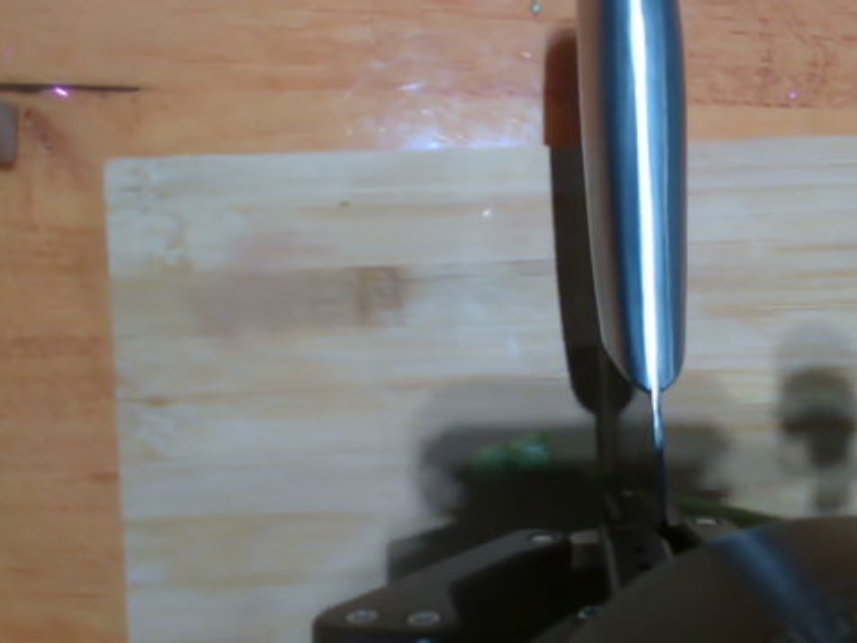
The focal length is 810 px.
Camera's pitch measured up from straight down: 2°
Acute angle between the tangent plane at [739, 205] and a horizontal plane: 1°
